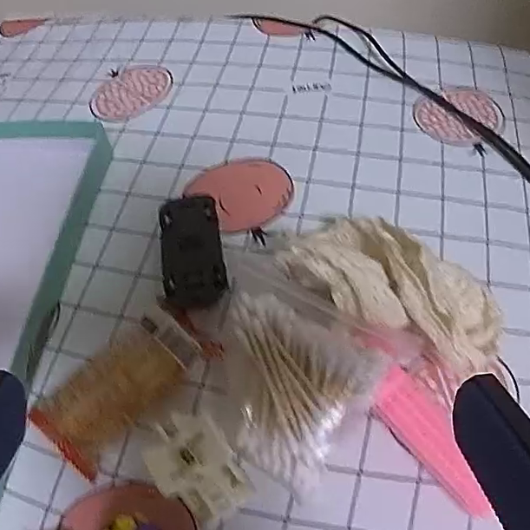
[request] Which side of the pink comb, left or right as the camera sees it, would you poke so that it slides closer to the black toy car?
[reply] right
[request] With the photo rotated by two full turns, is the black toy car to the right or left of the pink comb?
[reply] left
